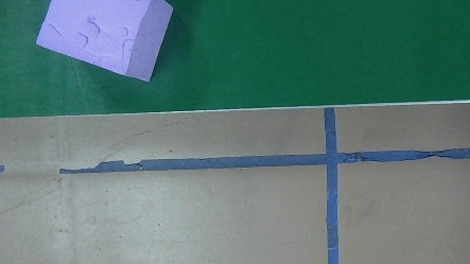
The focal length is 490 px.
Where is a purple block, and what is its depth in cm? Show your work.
Location: (105, 20)
Opposite edges: (51, 1), (162, 40)
Size in the image = √((162 − 51)² + (40 − 1)²) = 118 px
Real size ≈ 7.8 cm
Depth = focal length × real size / size in the image = 490 × 7.8 / 118 = 32.4 cm
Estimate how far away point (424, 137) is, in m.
0.451
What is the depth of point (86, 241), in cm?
46.4
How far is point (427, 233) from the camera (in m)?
0.461
